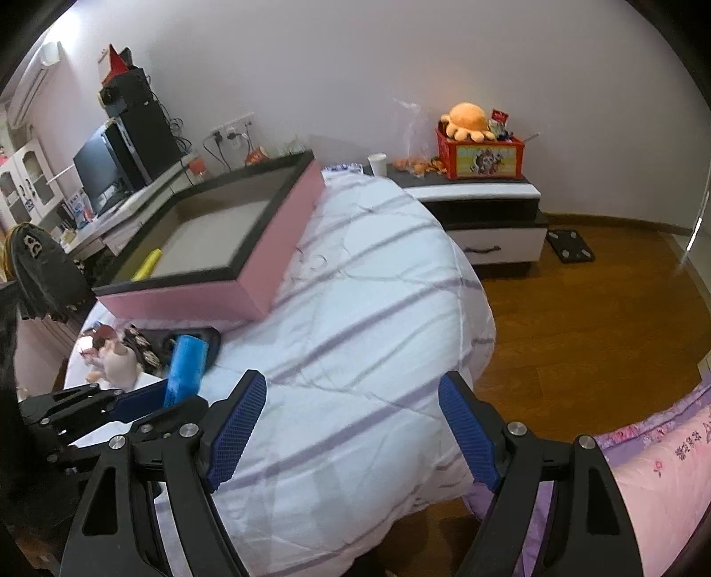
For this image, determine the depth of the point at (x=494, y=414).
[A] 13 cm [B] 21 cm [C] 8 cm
[C] 8 cm
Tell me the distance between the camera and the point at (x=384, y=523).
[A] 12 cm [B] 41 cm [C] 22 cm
[A] 12 cm
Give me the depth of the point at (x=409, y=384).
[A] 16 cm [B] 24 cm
[A] 16 cm
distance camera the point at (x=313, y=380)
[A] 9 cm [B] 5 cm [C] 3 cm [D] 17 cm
[D] 17 cm
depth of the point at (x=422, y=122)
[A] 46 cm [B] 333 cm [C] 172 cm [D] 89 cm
[D] 89 cm
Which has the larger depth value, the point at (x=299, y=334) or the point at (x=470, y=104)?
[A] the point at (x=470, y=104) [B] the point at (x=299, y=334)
[A] the point at (x=470, y=104)
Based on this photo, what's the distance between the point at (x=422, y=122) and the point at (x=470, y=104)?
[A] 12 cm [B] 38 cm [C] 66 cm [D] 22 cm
[D] 22 cm
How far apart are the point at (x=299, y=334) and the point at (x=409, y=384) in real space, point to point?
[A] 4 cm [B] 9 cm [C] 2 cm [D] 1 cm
[B] 9 cm
